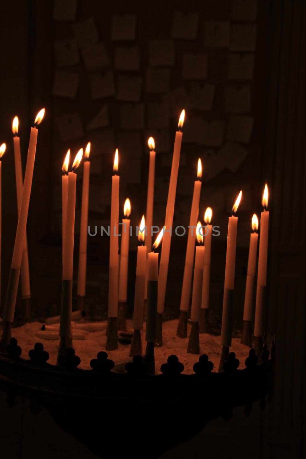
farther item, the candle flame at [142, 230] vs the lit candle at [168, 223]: the lit candle
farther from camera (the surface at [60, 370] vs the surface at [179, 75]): the surface at [179, 75]
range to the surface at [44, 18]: 1062 millimeters
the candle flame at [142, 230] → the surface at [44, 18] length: 596 millimeters
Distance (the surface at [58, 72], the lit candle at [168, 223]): 466 millimeters
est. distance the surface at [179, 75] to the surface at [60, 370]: 636 millimeters
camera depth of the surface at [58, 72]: 1064 millimeters
